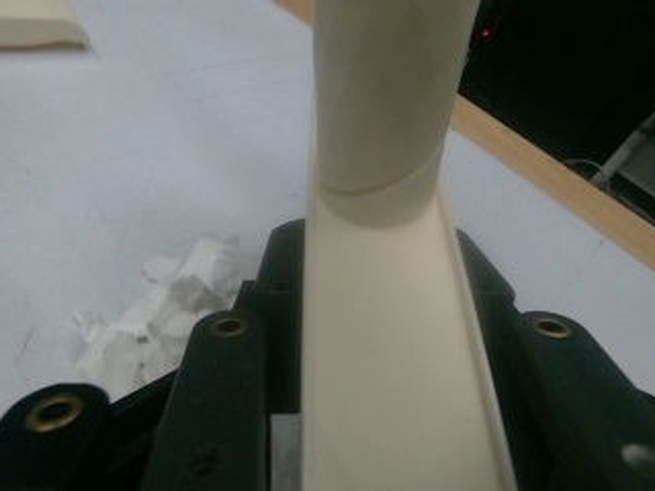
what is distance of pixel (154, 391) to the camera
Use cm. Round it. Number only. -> 7
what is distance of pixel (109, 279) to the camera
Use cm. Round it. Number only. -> 16
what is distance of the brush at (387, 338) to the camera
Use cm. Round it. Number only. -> 7
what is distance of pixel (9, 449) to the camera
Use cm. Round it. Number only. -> 5
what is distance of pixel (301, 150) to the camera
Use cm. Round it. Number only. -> 25
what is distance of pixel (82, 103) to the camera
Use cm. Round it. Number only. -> 22
